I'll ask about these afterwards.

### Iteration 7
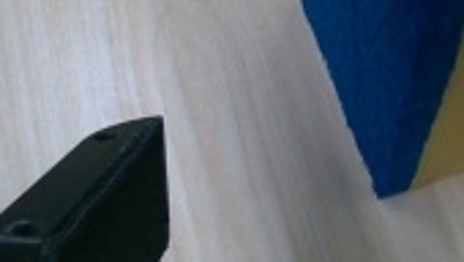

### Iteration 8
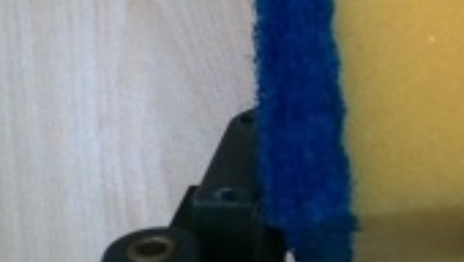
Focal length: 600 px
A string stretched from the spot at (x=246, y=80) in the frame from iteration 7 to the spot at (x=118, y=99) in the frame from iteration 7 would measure 3.8 centimeters.

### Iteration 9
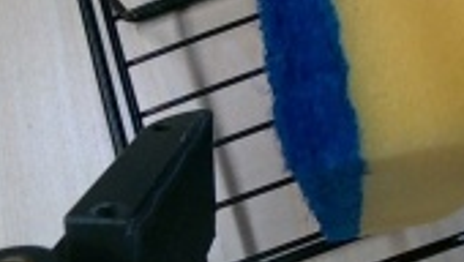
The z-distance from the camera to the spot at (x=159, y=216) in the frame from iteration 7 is 9.6 centimeters.
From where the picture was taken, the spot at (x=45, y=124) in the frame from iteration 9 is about 23.6 centimeters away.
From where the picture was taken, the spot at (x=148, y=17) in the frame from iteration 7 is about 18.7 centimeters away.
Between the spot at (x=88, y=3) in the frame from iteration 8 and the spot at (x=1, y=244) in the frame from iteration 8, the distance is 7.9 centimeters.
